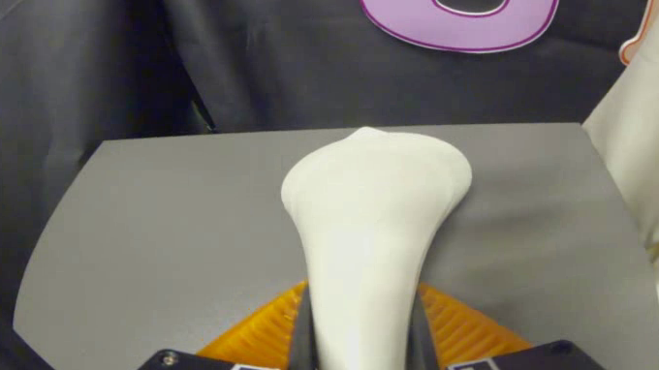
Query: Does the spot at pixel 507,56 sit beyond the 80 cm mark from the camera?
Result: no
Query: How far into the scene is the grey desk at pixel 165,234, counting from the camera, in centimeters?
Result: 23 cm
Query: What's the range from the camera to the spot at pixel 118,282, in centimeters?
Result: 21 cm
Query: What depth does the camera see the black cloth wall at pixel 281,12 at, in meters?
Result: 0.40 m
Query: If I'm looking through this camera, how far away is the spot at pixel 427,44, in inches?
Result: 17 in
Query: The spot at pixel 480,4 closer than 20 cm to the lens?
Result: no
